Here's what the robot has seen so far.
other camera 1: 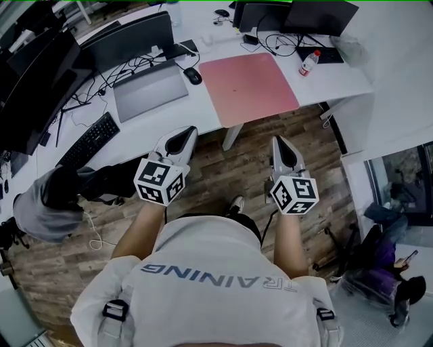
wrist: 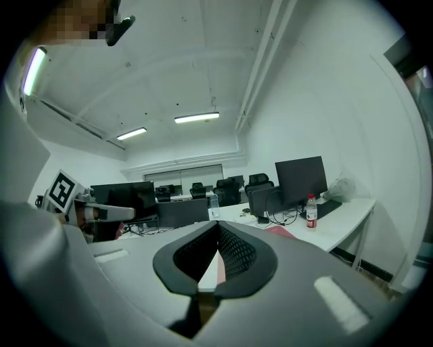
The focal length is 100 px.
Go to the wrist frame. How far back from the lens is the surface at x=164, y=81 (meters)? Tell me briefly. About 1.74 m from the camera.
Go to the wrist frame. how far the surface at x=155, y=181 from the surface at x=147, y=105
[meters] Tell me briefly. Approximately 3.08 m.
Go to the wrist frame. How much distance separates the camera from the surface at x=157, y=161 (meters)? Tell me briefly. It's 3.83 m away.
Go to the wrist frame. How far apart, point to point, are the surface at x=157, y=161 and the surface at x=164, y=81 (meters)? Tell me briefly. Somewhere around 2.97 m.
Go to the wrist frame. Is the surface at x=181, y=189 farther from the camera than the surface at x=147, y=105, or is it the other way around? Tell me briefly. The surface at x=181, y=189 is further away.
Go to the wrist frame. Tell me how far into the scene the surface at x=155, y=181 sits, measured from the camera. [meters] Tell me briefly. The depth is 4.13 m.
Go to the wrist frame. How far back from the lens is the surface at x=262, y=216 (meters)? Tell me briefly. 0.82 m or so.
